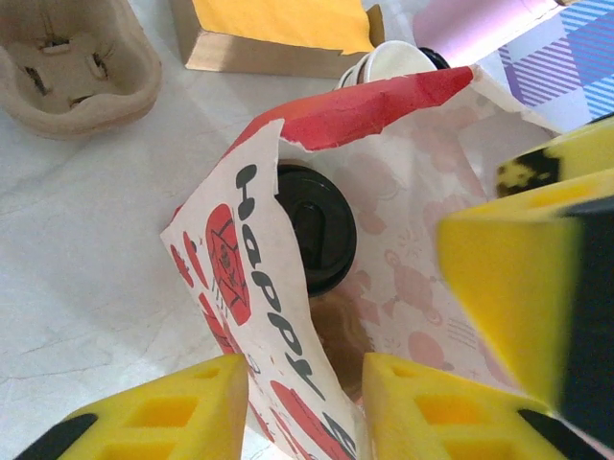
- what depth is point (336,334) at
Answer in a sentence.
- Point (336,334) is at a depth of 34.9cm.
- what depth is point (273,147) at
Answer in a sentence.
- Point (273,147) is at a depth of 10.2cm.
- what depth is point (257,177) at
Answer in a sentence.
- Point (257,177) is at a depth of 10.9cm.
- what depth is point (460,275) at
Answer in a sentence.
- Point (460,275) is at a depth of 8.0cm.
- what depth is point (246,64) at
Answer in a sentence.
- Point (246,64) is at a depth of 36.1cm.
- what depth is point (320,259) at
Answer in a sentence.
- Point (320,259) is at a depth of 24.2cm.
